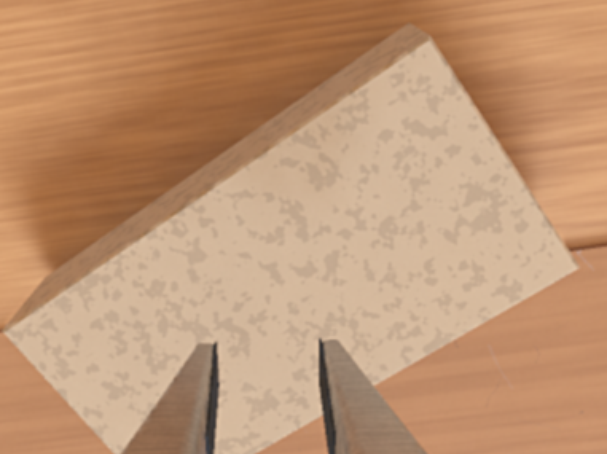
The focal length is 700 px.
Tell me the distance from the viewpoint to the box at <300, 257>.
Roughly 195 millimeters.
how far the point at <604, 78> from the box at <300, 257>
Roughly 110 millimeters.
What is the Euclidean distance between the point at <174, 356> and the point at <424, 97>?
Roughly 102 millimeters.
